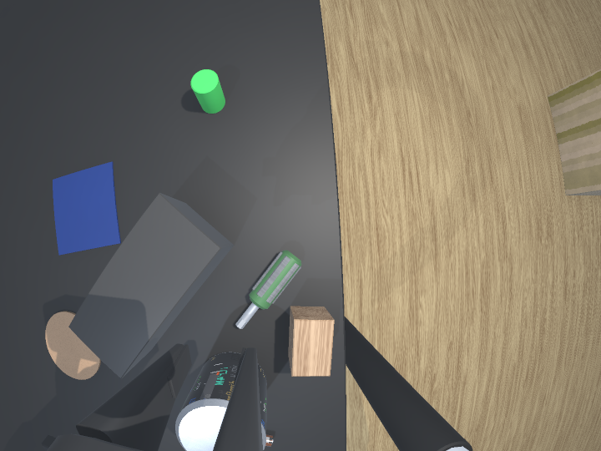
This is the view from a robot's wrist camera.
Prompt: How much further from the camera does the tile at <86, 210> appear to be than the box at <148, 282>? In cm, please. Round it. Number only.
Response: 7

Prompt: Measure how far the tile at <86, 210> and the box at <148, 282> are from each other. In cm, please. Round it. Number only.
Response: 16

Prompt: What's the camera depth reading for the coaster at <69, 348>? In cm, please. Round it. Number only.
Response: 28

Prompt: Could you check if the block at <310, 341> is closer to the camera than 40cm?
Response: yes

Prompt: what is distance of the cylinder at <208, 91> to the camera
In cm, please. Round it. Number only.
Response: 26

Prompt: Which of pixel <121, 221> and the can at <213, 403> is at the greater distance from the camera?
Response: pixel <121, 221>

